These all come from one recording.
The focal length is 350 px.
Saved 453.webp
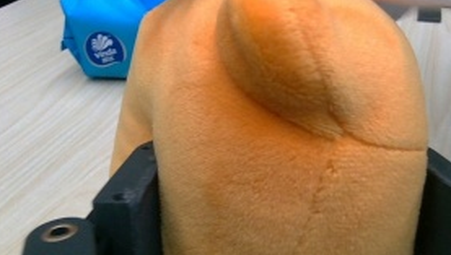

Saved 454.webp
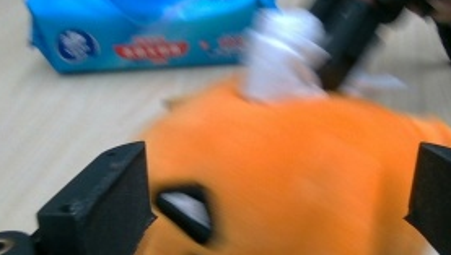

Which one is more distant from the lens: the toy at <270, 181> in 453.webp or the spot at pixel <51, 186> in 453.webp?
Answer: the spot at pixel <51, 186> in 453.webp
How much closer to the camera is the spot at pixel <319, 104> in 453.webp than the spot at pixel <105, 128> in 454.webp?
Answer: 214 mm
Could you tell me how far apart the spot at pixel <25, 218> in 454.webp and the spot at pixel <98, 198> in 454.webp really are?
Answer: 186 mm
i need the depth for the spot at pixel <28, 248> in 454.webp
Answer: 63 mm
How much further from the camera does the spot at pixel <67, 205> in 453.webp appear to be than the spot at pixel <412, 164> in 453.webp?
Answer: 142 mm
